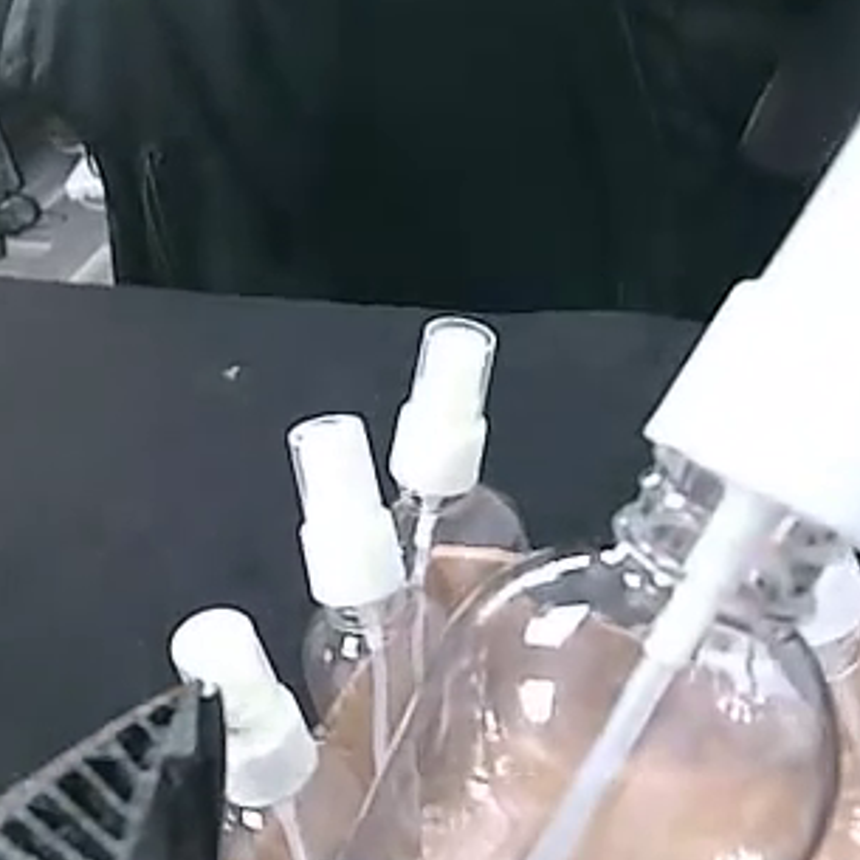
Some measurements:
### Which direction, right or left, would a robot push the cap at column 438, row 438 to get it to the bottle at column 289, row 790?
left

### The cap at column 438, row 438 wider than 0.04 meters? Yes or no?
no

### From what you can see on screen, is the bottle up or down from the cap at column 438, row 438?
down

